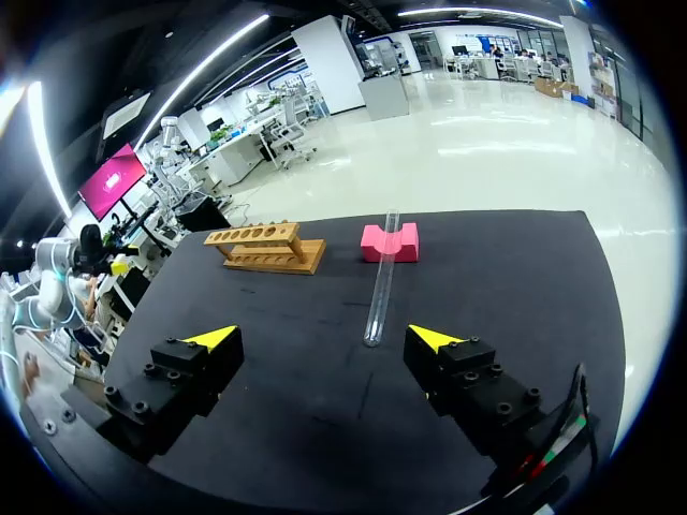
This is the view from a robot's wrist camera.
what is distance of the spot at pixel (283, 287) to the camera
Give it in m.
Answer: 0.37 meters
Depth estimate for the spot at pixel (258, 253), please. Give it in m.
Answer: 0.45 meters
The pink block at pixel (408, 245) and the spot at pixel (282, 98): which of them is farther from the lens?
Answer: the spot at pixel (282, 98)
Is the spot at pixel (448, 273) located more distant from the camera compared to the spot at pixel (336, 113)? Yes or no?
Answer: no
Range to the spot at pixel (393, 83) (m)?
Answer: 2.73 meters
Range to the spot at pixel (382, 68) (m)?
Answer: 3.85 meters
